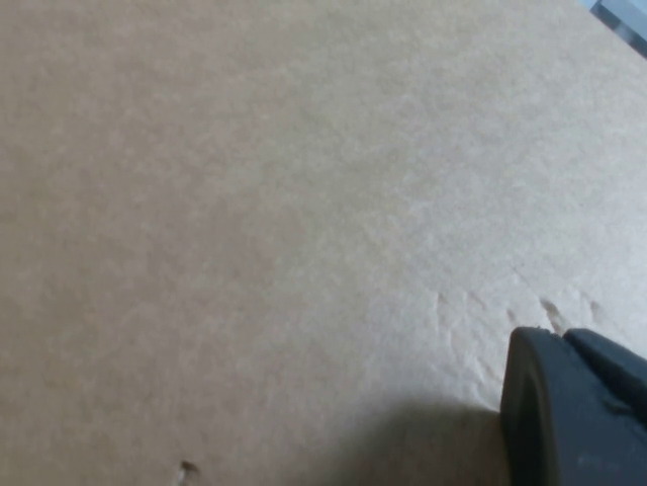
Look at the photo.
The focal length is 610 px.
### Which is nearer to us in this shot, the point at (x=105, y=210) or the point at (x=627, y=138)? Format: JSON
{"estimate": "point at (x=105, y=210)"}

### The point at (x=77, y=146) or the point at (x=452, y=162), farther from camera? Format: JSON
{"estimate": "point at (x=452, y=162)"}

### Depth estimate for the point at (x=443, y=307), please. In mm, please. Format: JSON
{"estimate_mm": 143}

